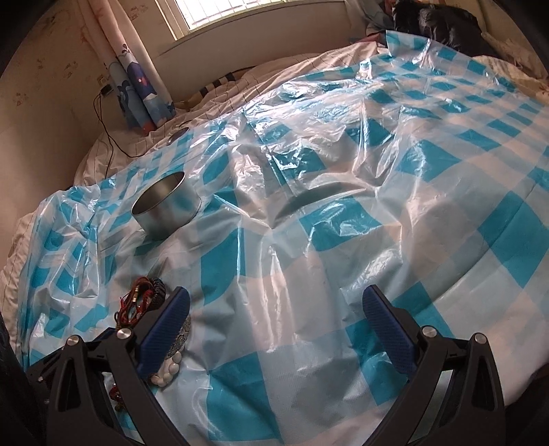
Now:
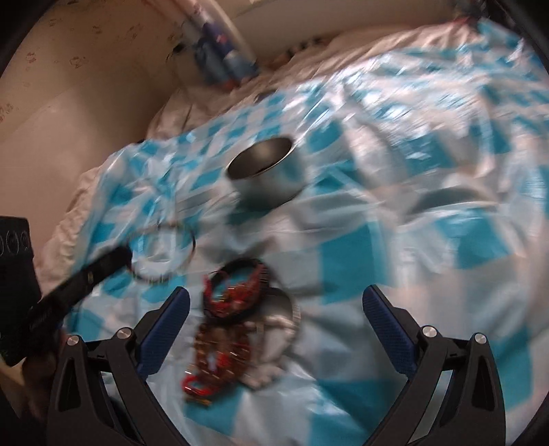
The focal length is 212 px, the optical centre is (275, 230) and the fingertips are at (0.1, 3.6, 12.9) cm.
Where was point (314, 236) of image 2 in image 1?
[197, 252]
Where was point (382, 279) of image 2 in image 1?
[244, 273]
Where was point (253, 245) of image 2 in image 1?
[154, 269]
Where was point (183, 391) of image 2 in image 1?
[113, 402]
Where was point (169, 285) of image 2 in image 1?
[96, 317]
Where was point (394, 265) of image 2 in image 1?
[258, 261]
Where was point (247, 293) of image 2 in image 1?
[148, 308]
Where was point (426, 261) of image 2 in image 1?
[285, 251]
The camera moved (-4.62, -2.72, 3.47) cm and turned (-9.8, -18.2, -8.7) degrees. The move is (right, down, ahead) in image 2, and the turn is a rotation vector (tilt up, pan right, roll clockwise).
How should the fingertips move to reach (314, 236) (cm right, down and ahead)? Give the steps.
In image 1: (197, 252)
Lens distortion: too large to triangulate
Depth by eye: about 18.8 cm
Right of the camera = (x - centre x) * depth / focal length = (314 - 275) * 18.8 / 212 = 3.5 cm
Down from the camera = (y - centre y) * depth / focal length = (236 - 230) * 18.8 / 212 = 0.5 cm
From the fingertips = (right, down, depth) - fingertips = (3.5, 0.5, 18.8) - (0.1, 3.6, 12.9) = (3.4, -3.1, 5.9) cm
Is that point where the fingertips would close? no
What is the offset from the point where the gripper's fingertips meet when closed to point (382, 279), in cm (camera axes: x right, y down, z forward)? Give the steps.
In image 1: (244, 273)
Lens distortion: too large to triangulate
Depth by eye: about 12.3 cm
Right of the camera: about 7.0 cm
Down from the camera: about 3.2 cm
From the fingertips = (right, down, depth) - fingertips = (7.0, 3.2, 12.3) - (0.1, 3.6, 12.9) = (6.9, -0.4, -0.6) cm
Is that point where the fingertips would close? no
